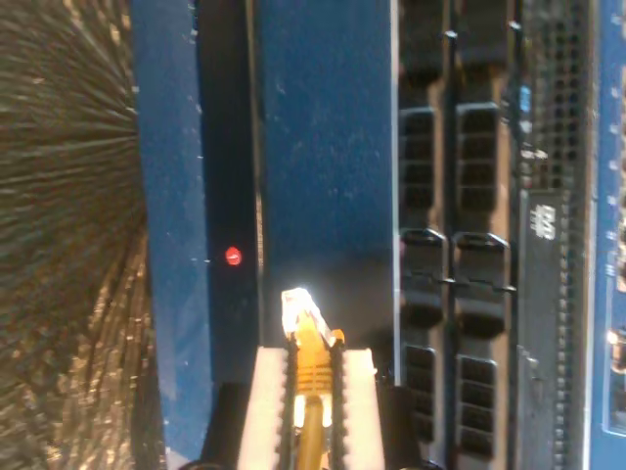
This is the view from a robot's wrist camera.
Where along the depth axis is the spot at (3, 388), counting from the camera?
23.3 cm.
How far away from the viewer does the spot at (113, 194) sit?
27.1 cm.
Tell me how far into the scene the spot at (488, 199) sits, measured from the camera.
25.8 cm.
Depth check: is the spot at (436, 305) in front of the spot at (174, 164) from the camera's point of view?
Yes.
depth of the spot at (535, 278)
25.4 cm.
